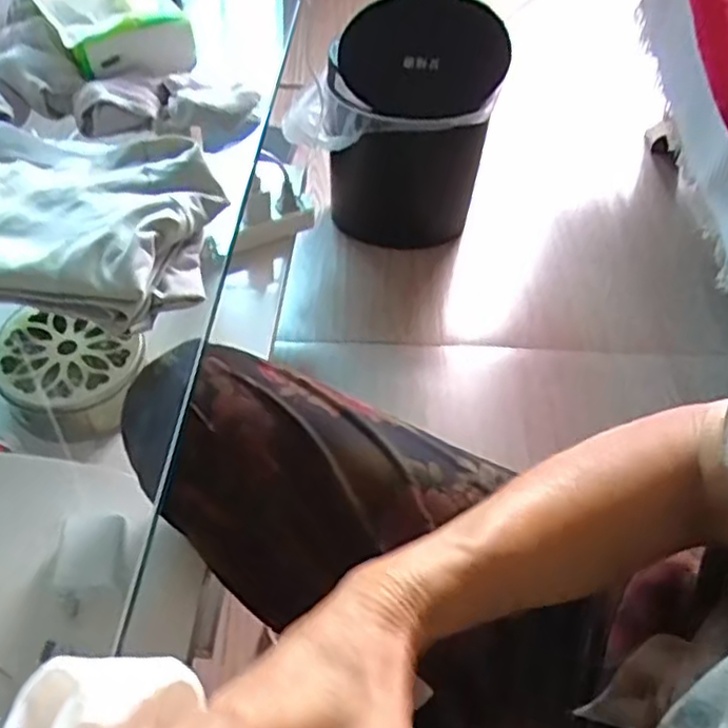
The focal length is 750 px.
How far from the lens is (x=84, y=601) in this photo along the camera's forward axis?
21.01 inches

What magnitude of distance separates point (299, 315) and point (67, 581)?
682 millimetres

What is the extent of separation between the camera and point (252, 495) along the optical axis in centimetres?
47.2

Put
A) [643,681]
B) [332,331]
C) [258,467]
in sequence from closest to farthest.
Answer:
[643,681] < [258,467] < [332,331]

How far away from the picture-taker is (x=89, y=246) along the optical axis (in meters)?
0.472

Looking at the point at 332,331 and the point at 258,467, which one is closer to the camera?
the point at 258,467

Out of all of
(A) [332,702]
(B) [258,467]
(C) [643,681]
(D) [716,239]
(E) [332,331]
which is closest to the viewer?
(A) [332,702]

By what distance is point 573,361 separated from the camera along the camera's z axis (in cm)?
111.0

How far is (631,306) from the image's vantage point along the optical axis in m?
1.103

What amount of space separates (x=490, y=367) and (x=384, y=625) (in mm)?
815

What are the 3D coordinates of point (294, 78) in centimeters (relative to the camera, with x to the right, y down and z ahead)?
(-14.7, -59.8, 156.6)

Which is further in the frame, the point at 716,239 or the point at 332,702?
the point at 716,239

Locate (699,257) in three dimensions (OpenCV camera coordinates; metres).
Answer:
(0.470, -0.149, 1.071)

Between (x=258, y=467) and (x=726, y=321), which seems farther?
(x=726, y=321)

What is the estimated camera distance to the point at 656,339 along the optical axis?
1110mm

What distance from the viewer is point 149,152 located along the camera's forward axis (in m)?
0.534

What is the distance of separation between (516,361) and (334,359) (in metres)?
0.266

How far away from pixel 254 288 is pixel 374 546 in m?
0.516

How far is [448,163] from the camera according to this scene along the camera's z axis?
110.4 cm

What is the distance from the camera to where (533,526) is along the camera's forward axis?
34.8cm

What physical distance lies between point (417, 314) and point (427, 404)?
0.165m

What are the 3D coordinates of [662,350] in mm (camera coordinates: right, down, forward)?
(437, -20, 1115)

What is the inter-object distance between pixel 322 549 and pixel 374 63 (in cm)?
75.3
